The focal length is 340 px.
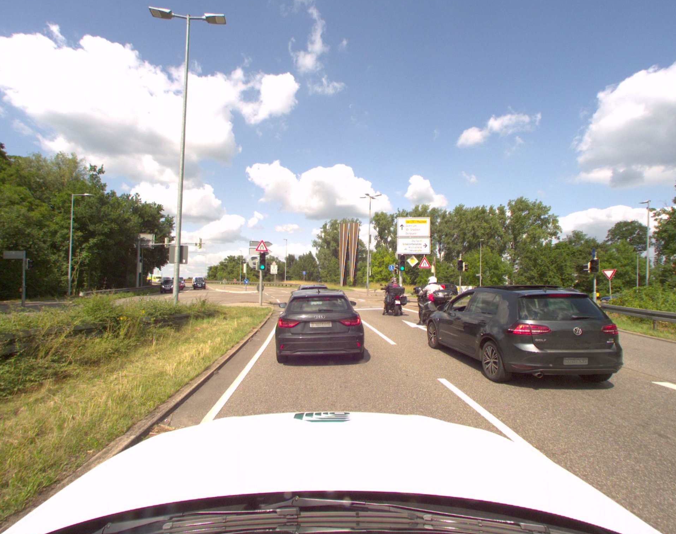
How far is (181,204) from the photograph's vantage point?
35.8 ft

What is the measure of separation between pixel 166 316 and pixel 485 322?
7.53 m

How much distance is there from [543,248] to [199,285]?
240ft

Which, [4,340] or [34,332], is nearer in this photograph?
[4,340]

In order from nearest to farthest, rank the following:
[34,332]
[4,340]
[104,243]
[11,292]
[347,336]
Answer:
[4,340] < [34,332] < [347,336] < [11,292] < [104,243]

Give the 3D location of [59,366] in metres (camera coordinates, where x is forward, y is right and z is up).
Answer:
(4.43, -3.84, -1.35)

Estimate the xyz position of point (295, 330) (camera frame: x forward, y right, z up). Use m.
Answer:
(6.21, -0.79, -1.16)

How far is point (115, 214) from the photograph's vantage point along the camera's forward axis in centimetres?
3127

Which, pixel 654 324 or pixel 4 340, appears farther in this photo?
pixel 654 324

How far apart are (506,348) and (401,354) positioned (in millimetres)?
2495

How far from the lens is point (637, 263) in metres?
69.7

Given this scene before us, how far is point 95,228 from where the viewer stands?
30233 millimetres

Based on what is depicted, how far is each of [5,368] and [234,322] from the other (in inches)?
299

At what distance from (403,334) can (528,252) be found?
8438cm

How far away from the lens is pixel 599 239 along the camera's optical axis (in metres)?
82.2

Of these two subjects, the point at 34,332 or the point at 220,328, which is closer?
the point at 34,332

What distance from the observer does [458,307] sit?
7.46 metres

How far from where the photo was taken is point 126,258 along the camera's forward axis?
39314mm

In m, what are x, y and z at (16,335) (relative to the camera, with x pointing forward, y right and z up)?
(4.37, -4.39, -0.92)

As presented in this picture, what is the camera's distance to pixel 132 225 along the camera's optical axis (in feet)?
109

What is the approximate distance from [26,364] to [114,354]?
4.69 feet

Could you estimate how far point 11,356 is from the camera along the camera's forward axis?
431 centimetres

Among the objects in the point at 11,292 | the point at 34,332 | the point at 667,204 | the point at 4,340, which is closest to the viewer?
the point at 4,340
